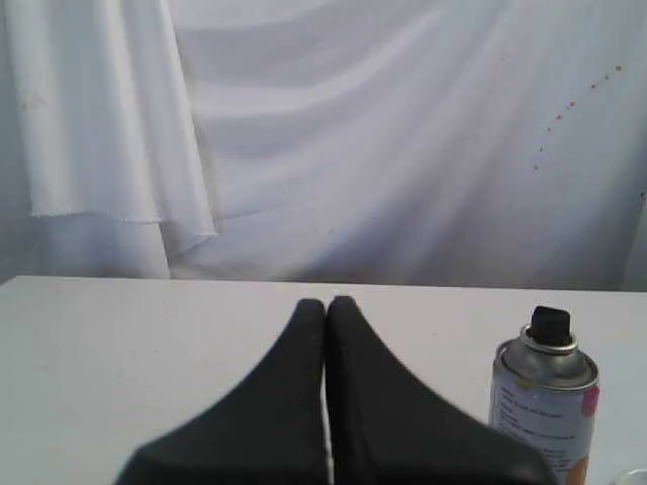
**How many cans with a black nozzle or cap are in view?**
There is one can with a black top.

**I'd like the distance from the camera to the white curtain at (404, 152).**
84 cm from the camera.

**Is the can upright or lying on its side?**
The can is standing upright.

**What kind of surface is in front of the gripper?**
It is a plain white tabletop.

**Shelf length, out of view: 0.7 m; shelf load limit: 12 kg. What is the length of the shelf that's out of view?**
0.7 m

